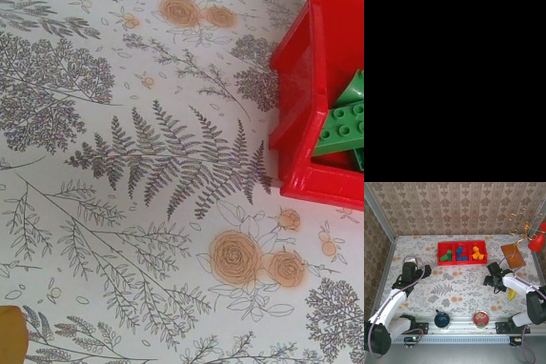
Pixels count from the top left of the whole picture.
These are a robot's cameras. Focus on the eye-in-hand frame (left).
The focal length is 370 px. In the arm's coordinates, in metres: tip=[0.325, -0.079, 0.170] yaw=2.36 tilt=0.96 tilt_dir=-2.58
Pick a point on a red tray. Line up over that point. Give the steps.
Red tray: at (300, 81)
Spot straight below the gripper: (132, 353)
Offset right in the image ≈ 0.116 m
Offset up in the image ≈ 0.202 m
Image right, in the arm's axes = (cos(yaw), sin(yaw)) = (cos(2.36), sin(2.36)) = (-0.710, 0.704)
Image up, in the arm's axes = (-sin(yaw), cos(yaw)) = (-0.704, -0.710)
Move = offset right × image right + offset up × image up = 0.116 × (-0.710, 0.704) + 0.202 × (-0.704, -0.710) = (-0.225, -0.062) m
Goal = tip + move = (0.325, -0.079) + (-0.225, -0.062) = (0.100, -0.141) m
Length of the move = √((-0.225)² + (-0.062)²) = 0.233 m
Lined up before moving (within 0.02 m)? 0.233 ≥ 0.02, so no
